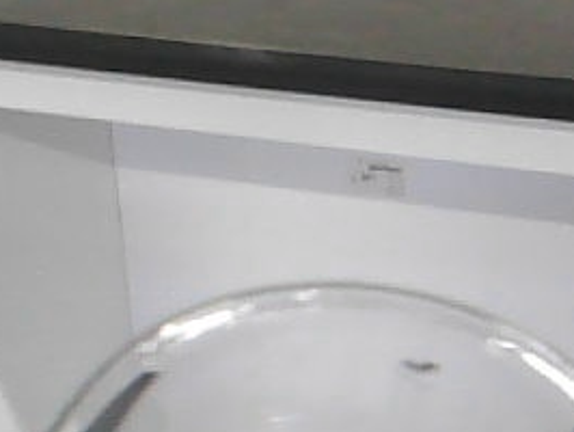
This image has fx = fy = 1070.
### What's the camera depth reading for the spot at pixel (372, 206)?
1048 mm

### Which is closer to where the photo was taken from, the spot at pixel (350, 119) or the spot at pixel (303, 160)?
the spot at pixel (350, 119)

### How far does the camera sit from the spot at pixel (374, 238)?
1067 mm

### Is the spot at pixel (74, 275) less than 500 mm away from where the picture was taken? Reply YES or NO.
NO

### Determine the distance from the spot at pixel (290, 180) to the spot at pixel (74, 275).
229 mm

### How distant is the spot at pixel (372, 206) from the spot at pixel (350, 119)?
456 mm

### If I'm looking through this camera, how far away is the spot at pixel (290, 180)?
1059 mm

